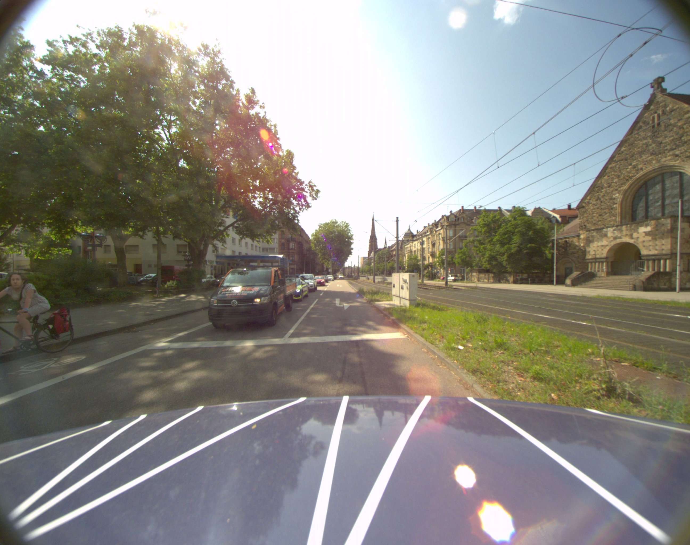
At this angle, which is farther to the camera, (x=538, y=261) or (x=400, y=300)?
(x=538, y=261)

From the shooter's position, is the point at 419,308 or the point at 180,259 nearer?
the point at 419,308

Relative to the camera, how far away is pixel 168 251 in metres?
41.0

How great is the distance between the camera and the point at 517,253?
1425 inches

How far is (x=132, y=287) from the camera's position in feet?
84.2

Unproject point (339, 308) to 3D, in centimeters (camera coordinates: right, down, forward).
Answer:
(-33, 161, 1167)

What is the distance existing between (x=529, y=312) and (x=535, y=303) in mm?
3870

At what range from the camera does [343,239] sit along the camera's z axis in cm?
7876

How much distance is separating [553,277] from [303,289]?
4139 cm

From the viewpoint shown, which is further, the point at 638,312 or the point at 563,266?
the point at 563,266

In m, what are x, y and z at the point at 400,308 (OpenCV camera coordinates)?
(2.42, 1.49, 10.89)

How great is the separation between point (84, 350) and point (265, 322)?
4.32m

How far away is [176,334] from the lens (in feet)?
24.2

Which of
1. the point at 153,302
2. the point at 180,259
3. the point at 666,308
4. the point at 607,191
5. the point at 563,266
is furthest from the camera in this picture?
the point at 180,259

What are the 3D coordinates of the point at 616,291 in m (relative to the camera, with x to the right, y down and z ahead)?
(25.54, 1.50, 22.91)

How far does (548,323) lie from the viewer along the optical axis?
766 cm

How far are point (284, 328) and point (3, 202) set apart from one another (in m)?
25.1

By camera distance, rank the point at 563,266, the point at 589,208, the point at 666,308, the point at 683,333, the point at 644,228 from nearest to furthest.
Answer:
the point at 683,333 → the point at 666,308 → the point at 644,228 → the point at 589,208 → the point at 563,266

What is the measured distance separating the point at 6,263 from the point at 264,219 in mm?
60844

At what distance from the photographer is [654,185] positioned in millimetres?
26253

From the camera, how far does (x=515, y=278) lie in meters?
37.4

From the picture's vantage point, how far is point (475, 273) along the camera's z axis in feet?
157

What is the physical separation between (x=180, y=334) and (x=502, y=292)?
20.6 meters
